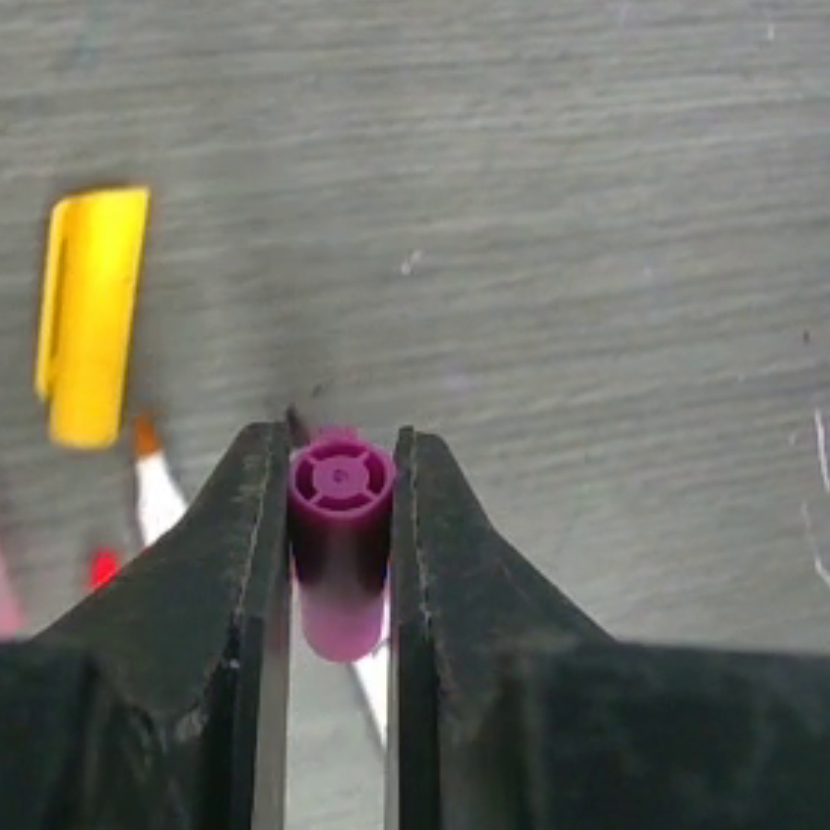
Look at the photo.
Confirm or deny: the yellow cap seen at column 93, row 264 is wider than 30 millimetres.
no
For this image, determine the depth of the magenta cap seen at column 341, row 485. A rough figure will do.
125 millimetres
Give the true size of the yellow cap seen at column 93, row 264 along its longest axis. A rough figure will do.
42 millimetres
